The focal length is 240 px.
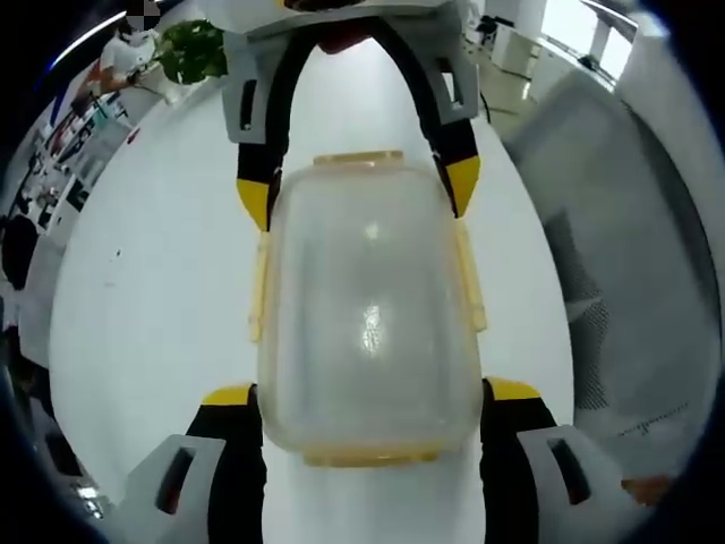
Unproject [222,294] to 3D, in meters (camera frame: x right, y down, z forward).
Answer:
(-0.137, 0.020, 0.196)

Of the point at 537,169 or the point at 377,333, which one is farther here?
the point at 537,169

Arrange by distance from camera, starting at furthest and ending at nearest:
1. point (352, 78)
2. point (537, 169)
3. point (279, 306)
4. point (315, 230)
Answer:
1. point (352, 78)
2. point (537, 169)
3. point (315, 230)
4. point (279, 306)

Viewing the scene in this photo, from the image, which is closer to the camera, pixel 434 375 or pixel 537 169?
pixel 434 375

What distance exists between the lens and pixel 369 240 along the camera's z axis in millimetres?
174

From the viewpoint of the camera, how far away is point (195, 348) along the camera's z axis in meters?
0.176

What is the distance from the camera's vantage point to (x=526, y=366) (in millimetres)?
160

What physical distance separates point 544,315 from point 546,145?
0.715 ft

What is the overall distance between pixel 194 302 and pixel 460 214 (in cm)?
25.1

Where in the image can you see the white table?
(147, 294)

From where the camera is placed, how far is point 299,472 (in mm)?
136

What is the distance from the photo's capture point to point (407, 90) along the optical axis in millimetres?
319

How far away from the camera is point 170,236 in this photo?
22.9cm

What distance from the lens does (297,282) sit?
0.536 feet

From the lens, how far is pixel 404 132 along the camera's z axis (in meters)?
0.268

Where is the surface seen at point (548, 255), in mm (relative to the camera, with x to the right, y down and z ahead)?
(186, -18, 196)

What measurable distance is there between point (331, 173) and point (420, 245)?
3.78 inches

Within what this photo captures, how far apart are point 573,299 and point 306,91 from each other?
514 mm
